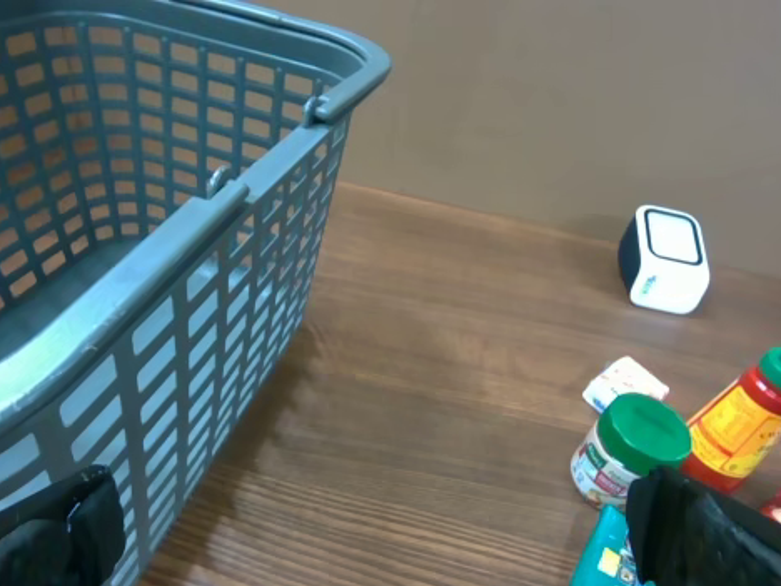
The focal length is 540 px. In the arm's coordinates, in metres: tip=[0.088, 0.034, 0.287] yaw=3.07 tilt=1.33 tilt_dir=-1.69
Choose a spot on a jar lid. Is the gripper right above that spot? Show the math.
Jar lid: at (643, 433)
Going straight down, the gripper lands: below the picture
Offset right in the picture ≈ 0.242 m
Offset up in the picture ≈ 0.203 m
Picture right, in the arm's axes = (cos(yaw), sin(yaw)) = (cos(3.07), sin(3.07)) = (-0.997, 0.072)
Picture up, in the arm's axes = (-sin(yaw), cos(yaw)) = (-0.072, -0.997)
Move = offset right × picture right + offset up × picture up = 0.242 × (-0.997, 0.072) + 0.203 × (-0.072, -0.997) = (-0.256, -0.185) m
Goal = tip + move = (0.088, 0.034) + (-0.256, -0.185) = (-0.168, -0.151) m
Distance to move = √((-0.256)² + (-0.185)²) = 0.316 m
Lined up (within 0.02 m)? 0.316 ≥ 0.02, so no
